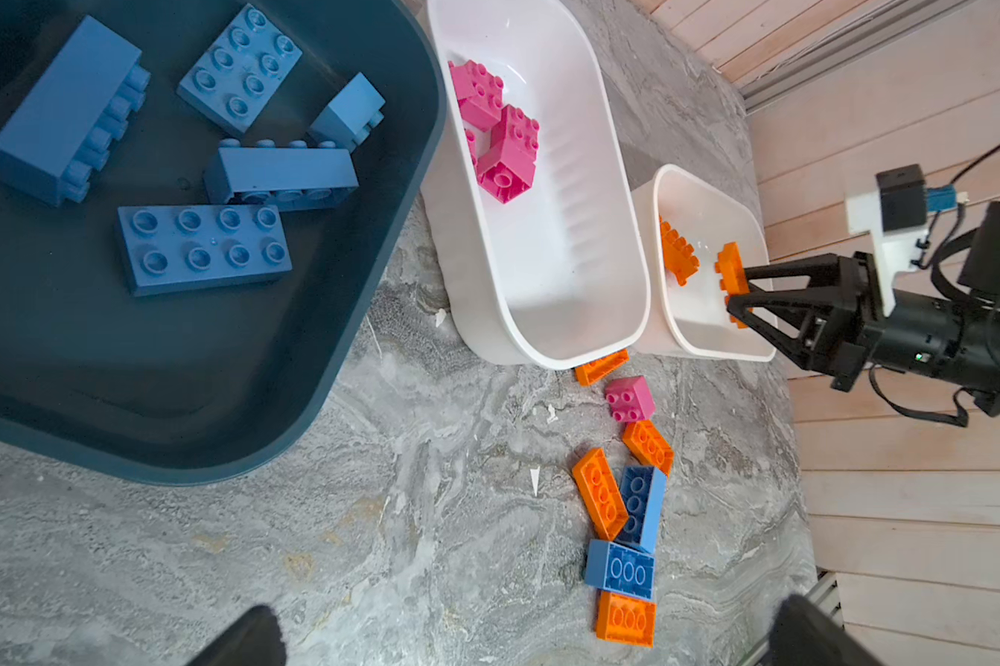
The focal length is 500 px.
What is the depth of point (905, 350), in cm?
37.5
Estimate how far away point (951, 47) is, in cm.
67.4
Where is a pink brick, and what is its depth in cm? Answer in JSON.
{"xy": [631, 404], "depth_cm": 43.4}
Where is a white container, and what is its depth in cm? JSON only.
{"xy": [701, 320], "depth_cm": 57.7}
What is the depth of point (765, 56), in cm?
77.4
